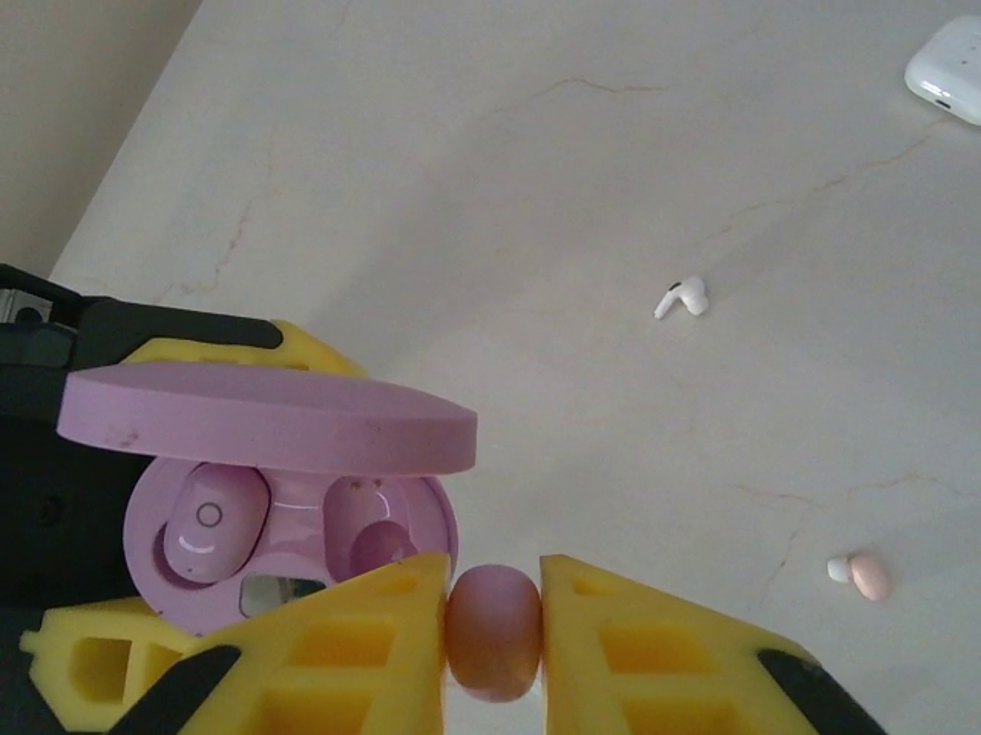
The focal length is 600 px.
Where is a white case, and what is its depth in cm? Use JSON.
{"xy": [951, 69], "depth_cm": 31.1}
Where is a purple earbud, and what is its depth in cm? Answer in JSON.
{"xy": [494, 643], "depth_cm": 8.3}
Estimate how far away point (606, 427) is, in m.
0.359
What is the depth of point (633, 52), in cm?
40.1
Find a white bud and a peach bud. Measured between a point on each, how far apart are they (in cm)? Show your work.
White bud: at (682, 296), depth ≈ 34.6 cm
Peach bud: at (866, 576), depth ≈ 28.9 cm
Gap across the image ≈ 15.9 cm
Depth gap = 34.6 - 28.9 = 5.7 cm
Straight-line distance = sqrt(gap across the image^2 + depth gap^2) = sqrt(15.9^2 + 5.7^2) = 16.9 cm
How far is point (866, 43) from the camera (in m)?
0.347
